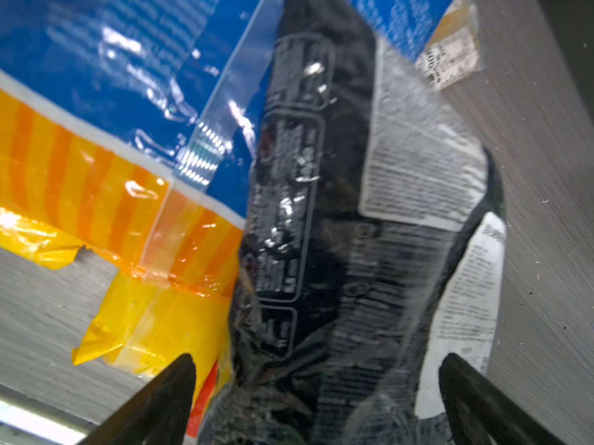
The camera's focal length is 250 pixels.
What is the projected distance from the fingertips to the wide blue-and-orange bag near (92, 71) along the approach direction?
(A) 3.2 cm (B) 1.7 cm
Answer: (A)
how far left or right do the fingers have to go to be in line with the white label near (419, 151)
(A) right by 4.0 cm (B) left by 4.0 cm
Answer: (A)
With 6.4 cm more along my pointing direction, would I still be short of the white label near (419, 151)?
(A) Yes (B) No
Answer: (B)
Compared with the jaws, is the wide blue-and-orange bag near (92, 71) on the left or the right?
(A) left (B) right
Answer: (A)
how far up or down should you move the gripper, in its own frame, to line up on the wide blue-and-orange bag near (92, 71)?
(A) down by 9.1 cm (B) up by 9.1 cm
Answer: (B)
